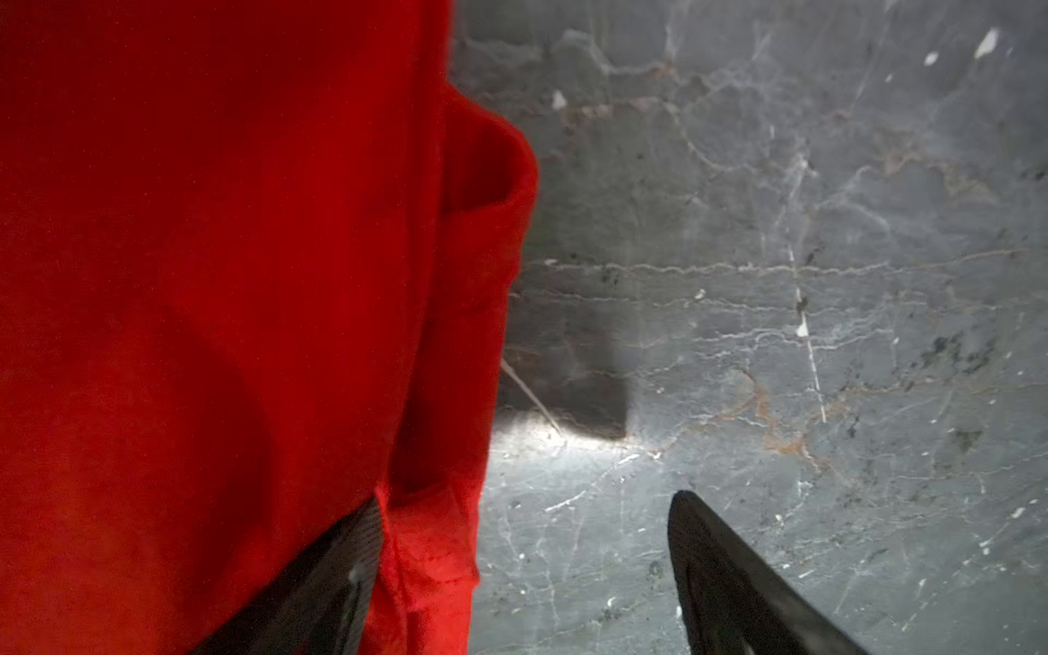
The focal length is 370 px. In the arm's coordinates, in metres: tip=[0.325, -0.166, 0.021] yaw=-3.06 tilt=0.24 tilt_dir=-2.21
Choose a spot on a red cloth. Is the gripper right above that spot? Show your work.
Red cloth: at (198, 360)
Going straight down, the gripper lands at: (513, 492)
Offset right in the image: about -0.067 m
Offset up in the image: about 0.046 m
Image right, in the arm's axes = (cos(yaw), sin(yaw)) = (cos(-3.06), sin(-3.06)) = (-0.997, -0.082)
Image up, in the arm's axes = (-sin(yaw), cos(yaw)) = (0.082, -0.997)
Move = offset right * image right + offset up * image up = -0.067 * (-0.997, -0.082) + 0.046 * (0.082, -0.997) = (0.071, -0.040) m
New position = tip + move = (0.325, -0.166) + (0.071, -0.040) = (0.396, -0.206) m
Length of the move = sqrt(0.071^2 + (-0.040)^2) = 0.081 m
Lined up (within 0.02 m)? 0.081 >= 0.02, so no
